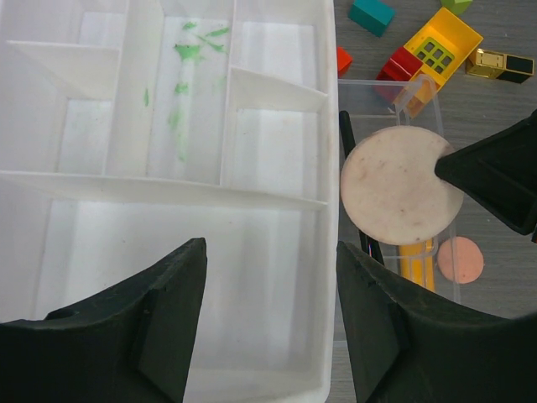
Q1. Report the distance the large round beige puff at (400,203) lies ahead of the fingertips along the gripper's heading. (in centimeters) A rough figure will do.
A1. 9 centimeters

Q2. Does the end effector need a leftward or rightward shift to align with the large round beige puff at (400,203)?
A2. Right

